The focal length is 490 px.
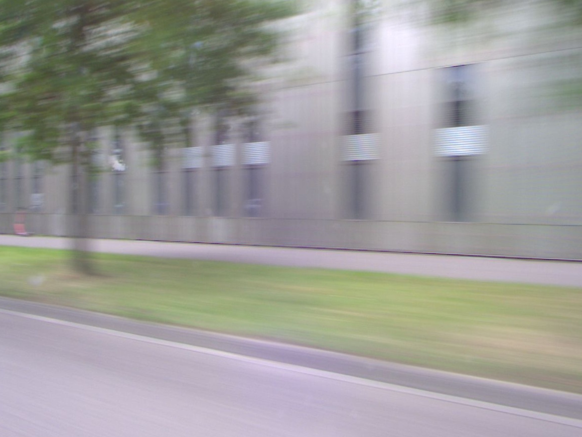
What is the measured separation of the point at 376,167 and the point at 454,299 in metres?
6.30

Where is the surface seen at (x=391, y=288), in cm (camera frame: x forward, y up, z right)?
(818, -110, 165)

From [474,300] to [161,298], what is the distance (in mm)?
4552

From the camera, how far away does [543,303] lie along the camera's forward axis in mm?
6922

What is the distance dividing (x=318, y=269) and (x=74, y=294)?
15.3 feet

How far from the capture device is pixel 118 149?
18.7m

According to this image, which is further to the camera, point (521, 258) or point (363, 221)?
point (363, 221)

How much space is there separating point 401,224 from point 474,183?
2.07 metres

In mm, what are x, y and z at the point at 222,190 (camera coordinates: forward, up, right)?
(15822, 866, -2223)

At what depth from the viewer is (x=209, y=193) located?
16052 millimetres

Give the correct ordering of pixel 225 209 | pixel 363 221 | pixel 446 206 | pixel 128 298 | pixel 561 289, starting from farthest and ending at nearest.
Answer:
pixel 225 209
pixel 363 221
pixel 446 206
pixel 561 289
pixel 128 298

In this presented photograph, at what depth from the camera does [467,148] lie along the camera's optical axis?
12.1 metres

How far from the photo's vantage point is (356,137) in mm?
13554

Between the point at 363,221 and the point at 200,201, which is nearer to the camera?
the point at 363,221

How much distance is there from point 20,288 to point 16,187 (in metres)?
16.2

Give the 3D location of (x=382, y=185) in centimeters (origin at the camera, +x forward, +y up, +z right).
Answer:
(1301, 84, 241)

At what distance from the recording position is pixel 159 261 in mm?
11627

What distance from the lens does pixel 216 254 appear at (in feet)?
43.4

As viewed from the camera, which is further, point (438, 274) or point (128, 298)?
point (438, 274)

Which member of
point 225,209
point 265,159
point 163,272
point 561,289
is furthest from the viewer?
point 225,209

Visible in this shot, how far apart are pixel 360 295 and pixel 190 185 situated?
10.3 meters

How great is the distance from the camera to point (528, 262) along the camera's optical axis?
11.0 meters

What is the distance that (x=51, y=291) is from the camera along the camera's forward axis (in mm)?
7672
